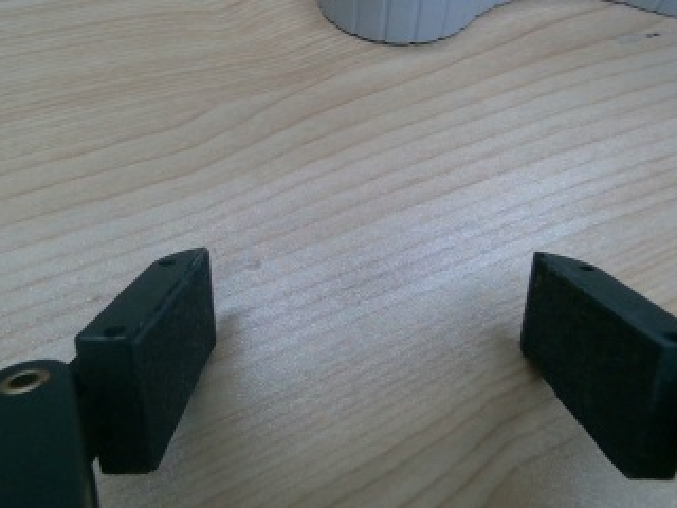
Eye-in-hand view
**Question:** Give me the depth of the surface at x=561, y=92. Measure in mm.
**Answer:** About 157 millimeters

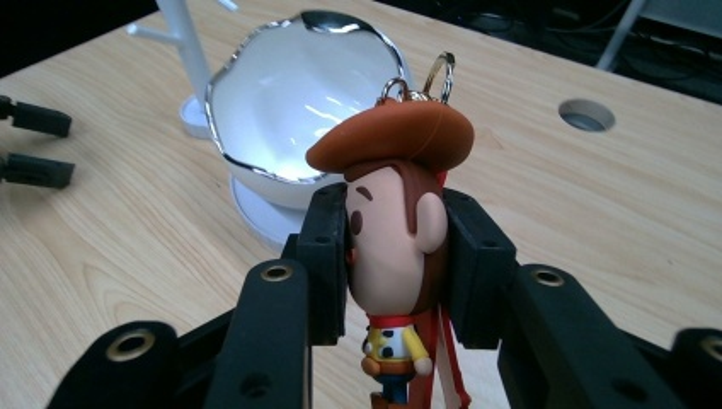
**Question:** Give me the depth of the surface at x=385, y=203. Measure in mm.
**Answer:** About 85 millimeters

